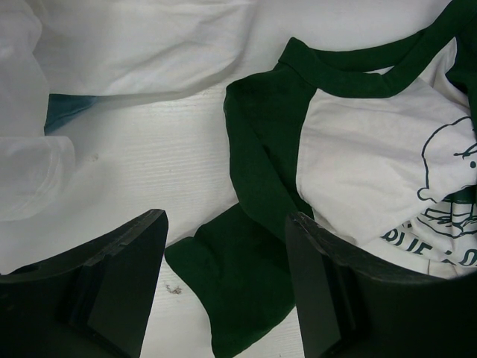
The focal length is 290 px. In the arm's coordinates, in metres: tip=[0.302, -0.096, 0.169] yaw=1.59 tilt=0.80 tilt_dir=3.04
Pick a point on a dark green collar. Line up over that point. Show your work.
Dark green collar: at (337, 72)
Going straight down, the gripper lands at: (211, 186)
Gap right in the image ≈ 0.124 m
Gap up in the image ≈ 0.116 m
Image right, in the arm's axes = (cos(yaw), sin(yaw)) = (cos(1.59), sin(1.59)) = (-0.019, 1.000)
Image up, in the arm's axes = (-sin(yaw), cos(yaw)) = (-1.000, -0.019)
Move = gap right · image right + gap up · image up = 0.124 · (-0.019, 1.000) + 0.116 · (-1.000, -0.019) = (-0.118, 0.122) m
New position = tip + move = (0.302, -0.096) + (-0.118, 0.122) = (0.184, 0.026) m
Distance to move = √((-0.118)² + 0.122²) = 0.170 m
Lined up to begin with (within 0.02 m)? 0.170 ≥ 0.02, so no
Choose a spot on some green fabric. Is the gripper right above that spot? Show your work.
Green fabric: at (234, 264)
Going straight down, the gripper lands at: (211, 186)
Gap right in the image ≈ 0.021 m
Gap up in the image ≈ -0.074 m
Image right, in the arm's axes = (cos(yaw), sin(yaw)) = (cos(1.59), sin(1.59)) = (-0.019, 1.000)
Image up, in the arm's axes = (-sin(yaw), cos(yaw)) = (-1.000, -0.019)
Move = gap right · image right + gap up · image up = 0.021 · (-0.019, 1.000) + (-0.074) · (-1.000, -0.019) = (0.074, 0.022) m
New position = tip + move = (0.302, -0.096) + (0.074, 0.022) = (0.376, -0.074) m
Distance to move = √(0.074² + 0.022²) = 0.077 m
Lined up (within 0.02 m)? 0.077 ≥ 0.02, so no
